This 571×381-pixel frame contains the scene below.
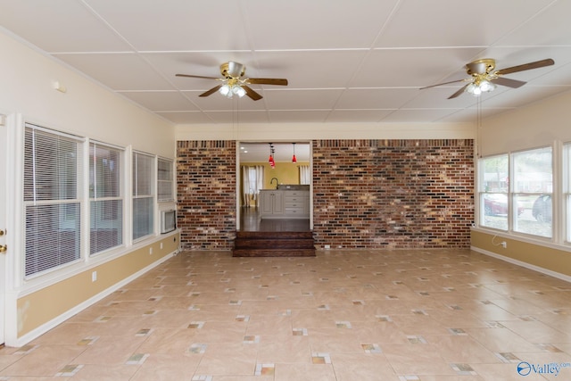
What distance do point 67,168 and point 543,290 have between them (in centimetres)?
594

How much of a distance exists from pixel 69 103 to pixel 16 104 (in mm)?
708

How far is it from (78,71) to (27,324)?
266 cm

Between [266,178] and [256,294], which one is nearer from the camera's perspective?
[256,294]

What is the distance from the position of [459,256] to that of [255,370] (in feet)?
16.7

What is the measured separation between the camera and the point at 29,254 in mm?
2893

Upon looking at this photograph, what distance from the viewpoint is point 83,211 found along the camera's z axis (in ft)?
11.9

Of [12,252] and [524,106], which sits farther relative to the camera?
[524,106]

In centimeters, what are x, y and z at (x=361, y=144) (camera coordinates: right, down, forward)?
(164, -100, 668)

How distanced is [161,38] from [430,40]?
8.15 ft

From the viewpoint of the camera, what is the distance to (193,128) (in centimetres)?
665

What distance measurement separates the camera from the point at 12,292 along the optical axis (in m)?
2.66

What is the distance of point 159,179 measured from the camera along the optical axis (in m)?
5.84

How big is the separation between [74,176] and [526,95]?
20.3ft

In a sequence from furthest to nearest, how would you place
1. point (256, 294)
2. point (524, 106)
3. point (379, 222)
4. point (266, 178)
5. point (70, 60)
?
point (266, 178), point (379, 222), point (524, 106), point (256, 294), point (70, 60)

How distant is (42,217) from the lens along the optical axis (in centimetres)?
304

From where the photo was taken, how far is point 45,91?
3.08 metres

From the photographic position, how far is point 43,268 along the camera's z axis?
306 cm

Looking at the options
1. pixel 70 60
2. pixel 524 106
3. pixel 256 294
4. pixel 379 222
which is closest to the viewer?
pixel 70 60

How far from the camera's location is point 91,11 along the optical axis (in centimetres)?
239

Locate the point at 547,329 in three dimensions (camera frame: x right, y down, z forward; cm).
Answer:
(245, 130, 291)

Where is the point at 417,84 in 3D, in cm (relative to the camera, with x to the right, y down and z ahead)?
(174, -140, 410)

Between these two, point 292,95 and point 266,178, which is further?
point 266,178
